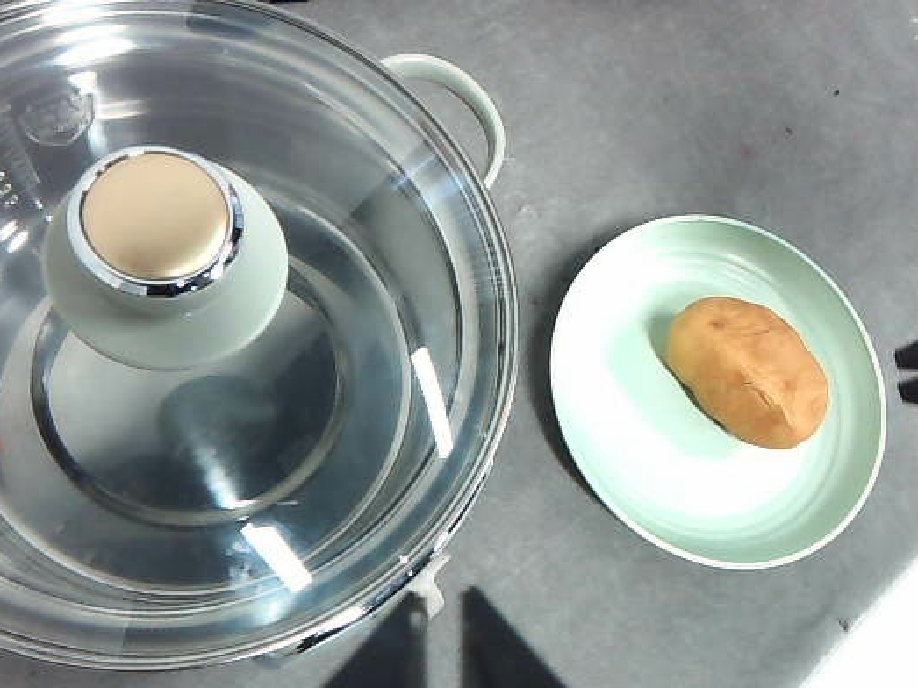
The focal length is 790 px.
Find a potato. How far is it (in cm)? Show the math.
Pixel: (745, 364)
Edge pixels: (687, 308), (811, 432)
Span in pixels = √((811 − 687)² + (432 − 308)²) = 175 px
True span ≈ 9.4 cm
Distance from the camera = focal length × true span / span in pixels = 790 × 9.4 / 175 = 42.4 cm
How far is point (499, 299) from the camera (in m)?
0.309
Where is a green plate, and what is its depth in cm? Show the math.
Pixel: (722, 501)
Edge pixels: (588, 262), (849, 523)
Span in pixels = √((849 − 588)² + (523 − 262)²) = 369 px
True span ≈ 20.6 cm
Distance from the camera = focal length × true span / span in pixels = 790 × 20.6 / 369 = 44.1 cm
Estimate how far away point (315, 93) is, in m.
0.316
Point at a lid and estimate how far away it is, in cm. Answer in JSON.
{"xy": [157, 490], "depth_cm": 36.1}
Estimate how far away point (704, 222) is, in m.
0.470
